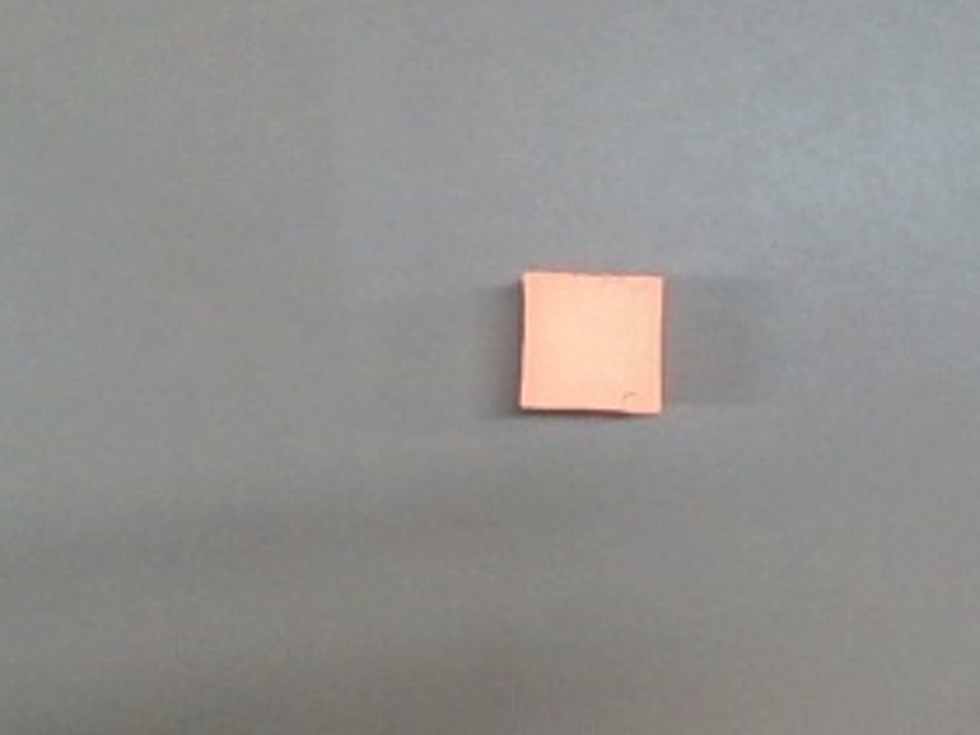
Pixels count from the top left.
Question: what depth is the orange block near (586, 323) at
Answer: Depth: 600 mm.

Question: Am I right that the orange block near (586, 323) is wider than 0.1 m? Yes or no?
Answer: no

